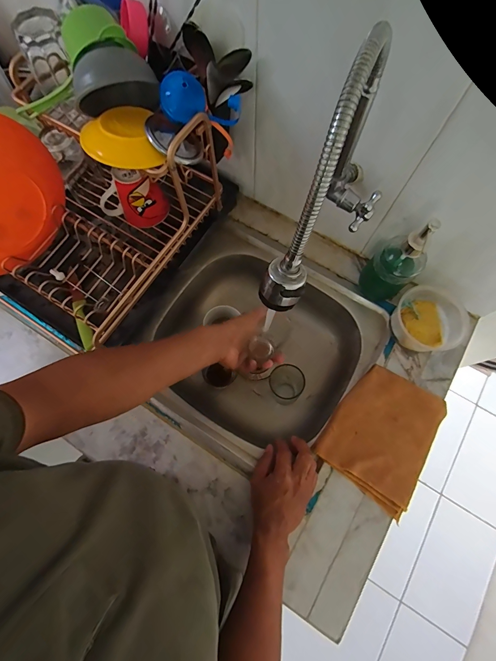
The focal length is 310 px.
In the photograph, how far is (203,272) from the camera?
2.047ft

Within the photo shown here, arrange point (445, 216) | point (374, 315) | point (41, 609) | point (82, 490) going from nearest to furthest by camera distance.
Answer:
point (41, 609) < point (82, 490) < point (445, 216) < point (374, 315)

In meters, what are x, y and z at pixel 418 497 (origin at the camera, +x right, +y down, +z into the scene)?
(0.677, 0.663, 1.220)

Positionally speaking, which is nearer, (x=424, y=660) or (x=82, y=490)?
(x=82, y=490)

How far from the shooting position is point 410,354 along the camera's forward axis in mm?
550

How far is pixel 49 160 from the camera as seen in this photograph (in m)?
0.454

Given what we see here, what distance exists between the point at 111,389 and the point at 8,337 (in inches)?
13.89

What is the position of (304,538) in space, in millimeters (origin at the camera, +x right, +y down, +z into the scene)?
(87, 320, 472)

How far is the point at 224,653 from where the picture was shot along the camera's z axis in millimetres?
363

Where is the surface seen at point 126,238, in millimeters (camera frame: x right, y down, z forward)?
(-238, -182, 603)

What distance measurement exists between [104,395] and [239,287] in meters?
0.401

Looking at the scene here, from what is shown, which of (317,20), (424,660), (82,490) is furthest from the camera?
(424,660)

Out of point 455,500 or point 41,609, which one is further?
point 455,500

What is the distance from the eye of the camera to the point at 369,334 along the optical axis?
0.575 meters

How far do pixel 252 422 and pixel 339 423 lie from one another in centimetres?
20.1

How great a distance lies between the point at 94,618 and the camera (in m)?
0.176

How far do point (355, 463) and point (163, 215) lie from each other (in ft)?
1.804

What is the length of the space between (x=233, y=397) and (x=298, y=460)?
226 mm

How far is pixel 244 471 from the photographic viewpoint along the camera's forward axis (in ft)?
1.615

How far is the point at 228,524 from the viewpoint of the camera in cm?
47.7

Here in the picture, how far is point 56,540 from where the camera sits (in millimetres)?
196

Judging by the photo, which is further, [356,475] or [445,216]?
[356,475]

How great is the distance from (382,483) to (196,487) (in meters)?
0.296
